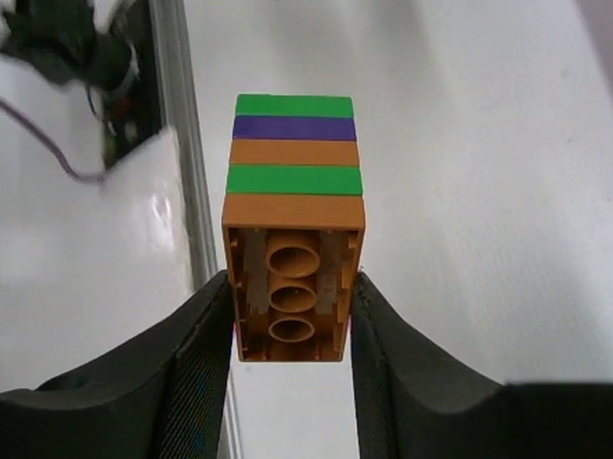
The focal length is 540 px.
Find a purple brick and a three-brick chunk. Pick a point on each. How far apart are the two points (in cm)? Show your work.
Purple brick: at (292, 127), depth ~ 13.6 cm
Three-brick chunk: at (292, 206), depth ~ 12.0 cm
Difference across the image ~ 2.0 cm
Depth difference = 13.6 - 12.0 = 1.6 cm
Distance = sqrt(difference across the image**2 + depth difference**2) = sqrt(2.0**2 + 1.6**2) = 2.6 cm
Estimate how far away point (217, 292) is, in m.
0.126
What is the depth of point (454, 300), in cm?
33.4
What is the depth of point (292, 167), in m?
0.127
